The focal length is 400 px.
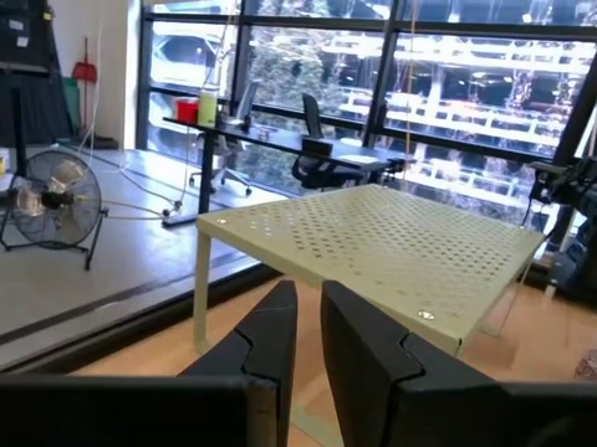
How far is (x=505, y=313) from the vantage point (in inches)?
22.33

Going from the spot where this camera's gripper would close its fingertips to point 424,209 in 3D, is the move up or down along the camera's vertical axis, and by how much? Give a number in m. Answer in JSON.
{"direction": "up", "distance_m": 0.037}

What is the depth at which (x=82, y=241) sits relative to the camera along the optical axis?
2216 mm

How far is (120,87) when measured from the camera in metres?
4.58

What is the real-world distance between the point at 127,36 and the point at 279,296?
16.906 ft

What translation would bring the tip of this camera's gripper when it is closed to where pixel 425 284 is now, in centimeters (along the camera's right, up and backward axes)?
(8.3, -2.1, -16.8)

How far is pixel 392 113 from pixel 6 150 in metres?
3.20

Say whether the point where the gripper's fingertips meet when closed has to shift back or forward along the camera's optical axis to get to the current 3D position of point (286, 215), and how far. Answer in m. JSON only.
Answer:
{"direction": "forward", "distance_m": 0.264}

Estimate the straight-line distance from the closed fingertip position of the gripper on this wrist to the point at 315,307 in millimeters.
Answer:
393

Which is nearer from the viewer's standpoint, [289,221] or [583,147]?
[289,221]

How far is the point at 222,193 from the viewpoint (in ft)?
12.73

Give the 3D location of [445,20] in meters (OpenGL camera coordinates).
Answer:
(1.109, 1.540, -3.132)

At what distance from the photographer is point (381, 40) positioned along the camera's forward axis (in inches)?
133.47

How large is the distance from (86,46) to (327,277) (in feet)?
17.87

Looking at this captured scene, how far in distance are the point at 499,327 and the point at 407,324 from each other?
1.190ft

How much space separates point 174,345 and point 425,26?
3.46m

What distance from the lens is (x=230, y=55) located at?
4164 millimetres

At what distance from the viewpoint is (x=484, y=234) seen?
425mm

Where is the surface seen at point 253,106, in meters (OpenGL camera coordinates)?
(-0.477, 1.215, -4.152)

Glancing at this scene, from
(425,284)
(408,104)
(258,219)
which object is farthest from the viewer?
(408,104)

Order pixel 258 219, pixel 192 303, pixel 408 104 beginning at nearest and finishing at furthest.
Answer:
pixel 258 219, pixel 192 303, pixel 408 104

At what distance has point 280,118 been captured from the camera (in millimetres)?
4004

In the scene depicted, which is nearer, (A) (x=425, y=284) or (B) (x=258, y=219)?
(A) (x=425, y=284)

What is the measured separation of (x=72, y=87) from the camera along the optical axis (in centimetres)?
463.5

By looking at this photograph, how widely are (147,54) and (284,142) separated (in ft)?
10.79

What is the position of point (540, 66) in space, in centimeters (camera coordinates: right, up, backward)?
(166.3, 108.6, -289.6)
